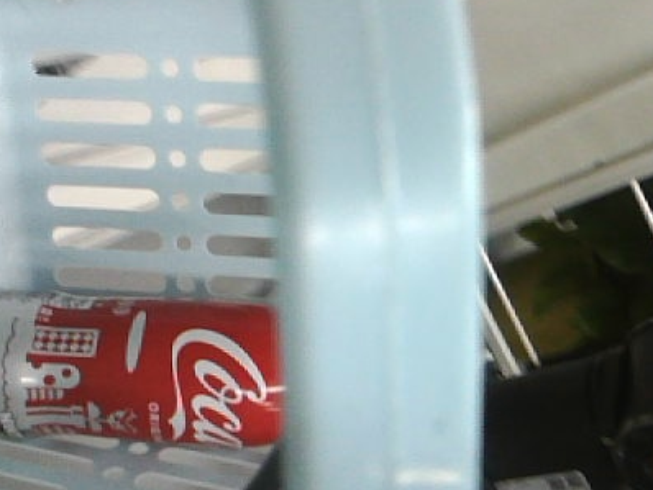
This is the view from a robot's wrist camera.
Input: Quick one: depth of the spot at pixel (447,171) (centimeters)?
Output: 6.2 centimeters
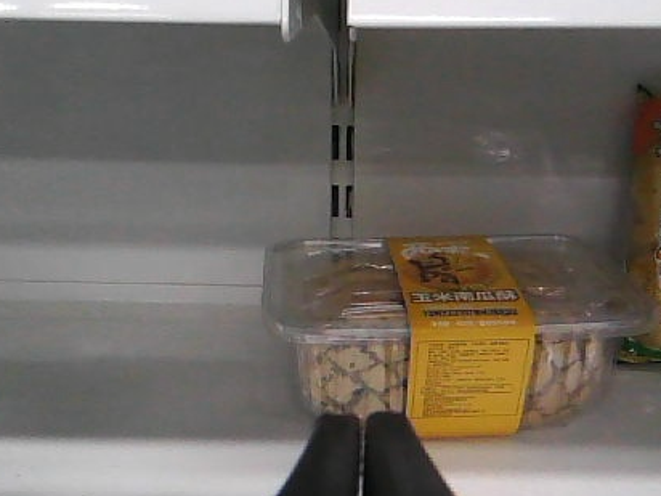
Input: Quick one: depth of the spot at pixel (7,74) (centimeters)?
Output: 63.7 centimeters
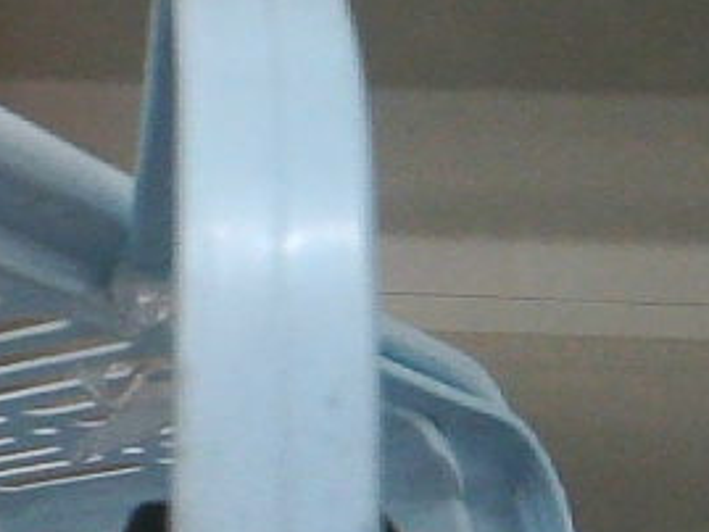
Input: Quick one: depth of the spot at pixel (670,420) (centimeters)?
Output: 58.8 centimeters
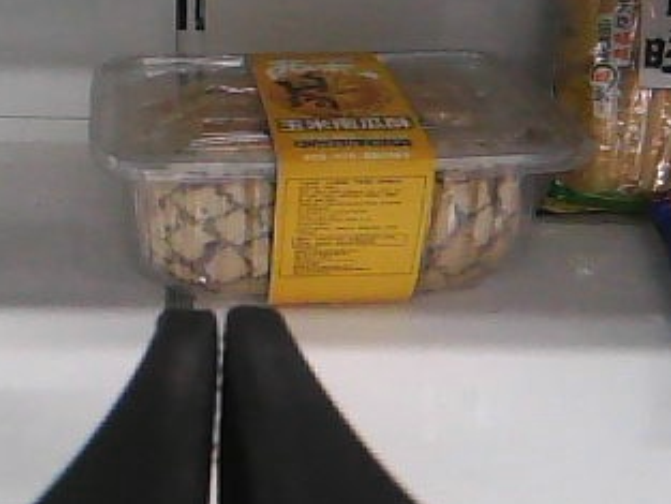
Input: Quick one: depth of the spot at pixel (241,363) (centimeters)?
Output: 10.3 centimeters
